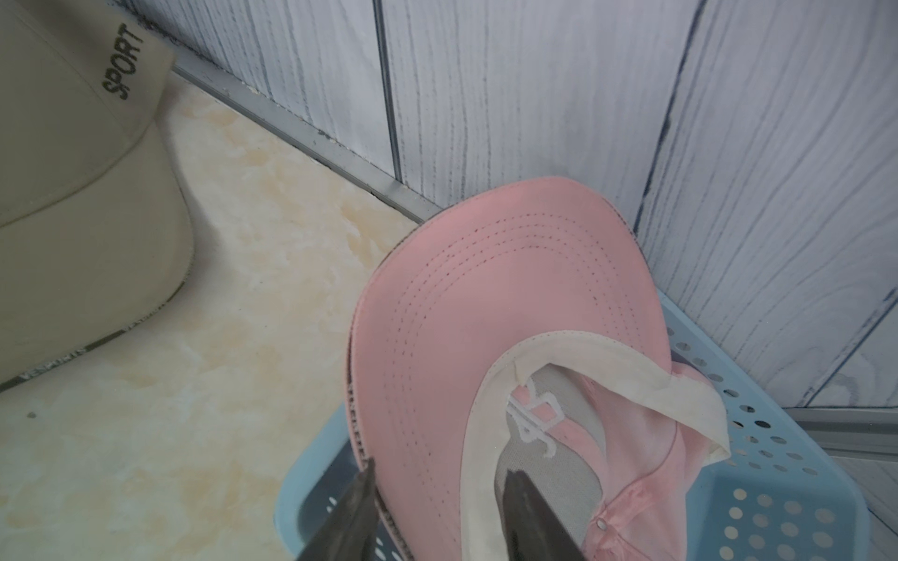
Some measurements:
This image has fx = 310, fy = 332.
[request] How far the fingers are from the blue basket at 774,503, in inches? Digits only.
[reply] 11.2
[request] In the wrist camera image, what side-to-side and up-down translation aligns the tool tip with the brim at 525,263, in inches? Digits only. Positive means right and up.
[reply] (1.5, 1.4)
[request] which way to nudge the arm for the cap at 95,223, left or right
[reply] left
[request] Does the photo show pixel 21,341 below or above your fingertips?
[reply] above
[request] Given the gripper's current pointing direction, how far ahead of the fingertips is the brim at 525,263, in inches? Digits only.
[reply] 3.0
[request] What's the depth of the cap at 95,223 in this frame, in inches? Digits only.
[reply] 6.8
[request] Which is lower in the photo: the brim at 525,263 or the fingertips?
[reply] the fingertips
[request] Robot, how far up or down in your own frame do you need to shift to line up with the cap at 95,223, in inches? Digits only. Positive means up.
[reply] 1.8
